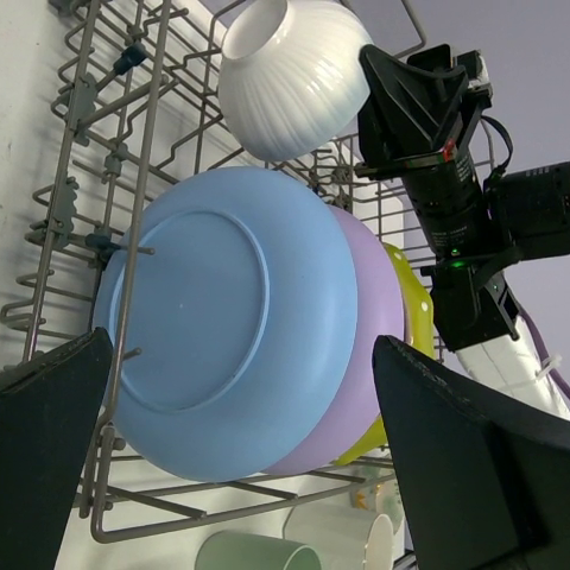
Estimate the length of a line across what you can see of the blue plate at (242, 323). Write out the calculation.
Physical size: about 17.7 cm
Edge pixels: (219, 480), (264, 170)
Size in the image = sqrt((264 - 219)^2 + (480 - 170)^2) = 313 px
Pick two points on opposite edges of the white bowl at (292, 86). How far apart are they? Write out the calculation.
Physical size: about 9.8 cm
Edge pixels: (219, 80), (365, 80)
Size in the image = 365 - 219 = 146 px
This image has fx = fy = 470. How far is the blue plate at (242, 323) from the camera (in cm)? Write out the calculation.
Distance = focal length * physical size / size in the image = 470 * 17.7 / 313 = 26.6 cm
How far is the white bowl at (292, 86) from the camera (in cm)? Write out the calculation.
Distance = focal length * physical size / size in the image = 470 * 9.8 / 146 = 31.5 cm
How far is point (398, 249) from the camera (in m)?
0.368
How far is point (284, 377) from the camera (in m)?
0.227
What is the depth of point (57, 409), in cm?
11.3
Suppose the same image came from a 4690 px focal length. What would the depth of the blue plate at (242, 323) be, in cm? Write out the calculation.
Distance = focal length * physical size / size in the image = 4690 * 17.7 / 313 = 265.2 cm
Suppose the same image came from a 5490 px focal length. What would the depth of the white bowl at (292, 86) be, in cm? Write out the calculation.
Distance = focal length * physical size / size in the image = 5490 * 9.8 / 146 = 368.5 cm
